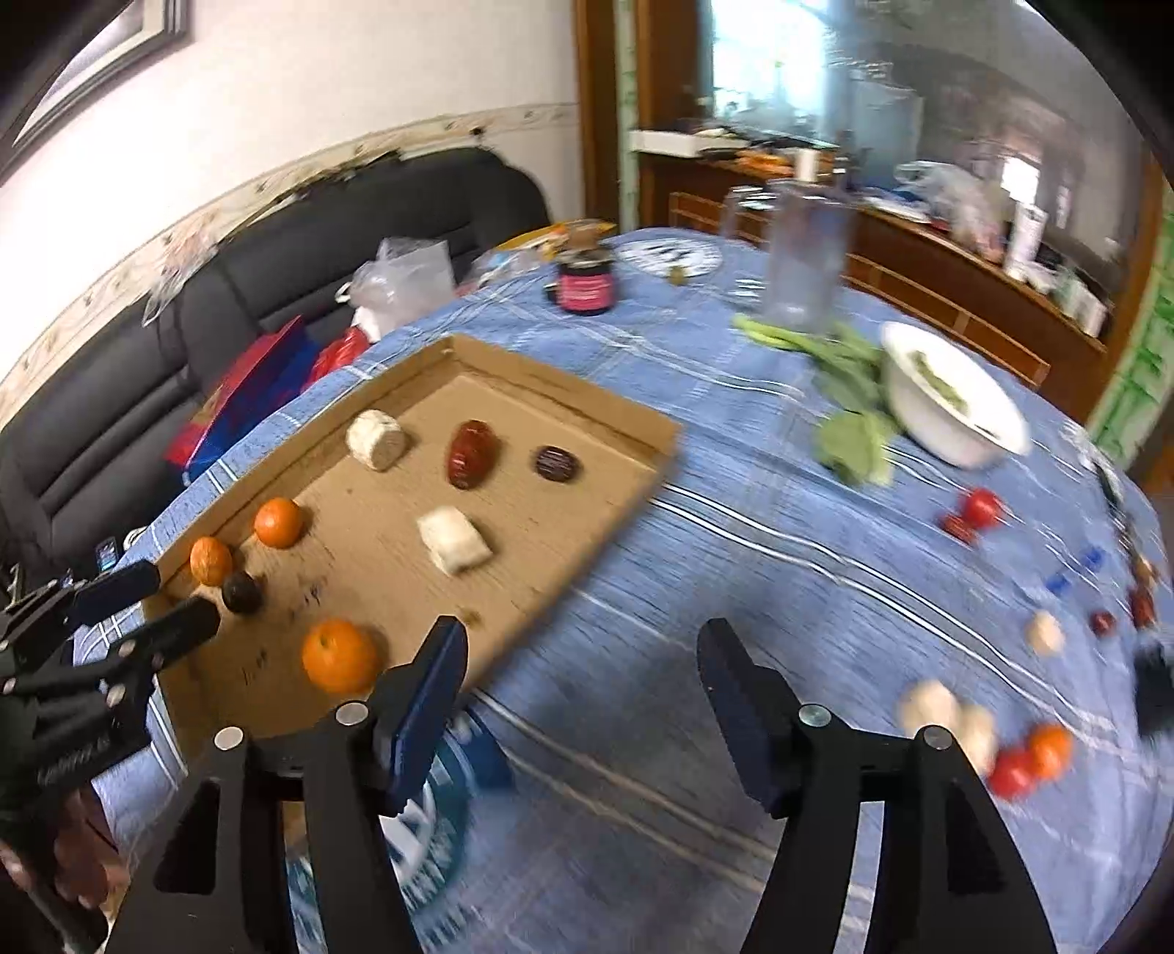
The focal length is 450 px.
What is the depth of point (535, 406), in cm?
30.6
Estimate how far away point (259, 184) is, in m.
0.73
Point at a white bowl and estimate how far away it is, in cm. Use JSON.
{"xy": [910, 402], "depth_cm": 25.5}
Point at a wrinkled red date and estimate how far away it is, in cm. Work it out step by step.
Pixel: (475, 442)
Edge pixels: (464, 489), (480, 421)
Apparent span = sqrt((480 - 464)^2 + (489 - 421)^2) = 70 px
Real span ≈ 4.2 cm
Distance = focal length * real span / apparent span = 450 * 4.2 / 70 = 27.0 cm
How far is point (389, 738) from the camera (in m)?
0.07
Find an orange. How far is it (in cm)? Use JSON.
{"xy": [340, 660], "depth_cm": 16.7}
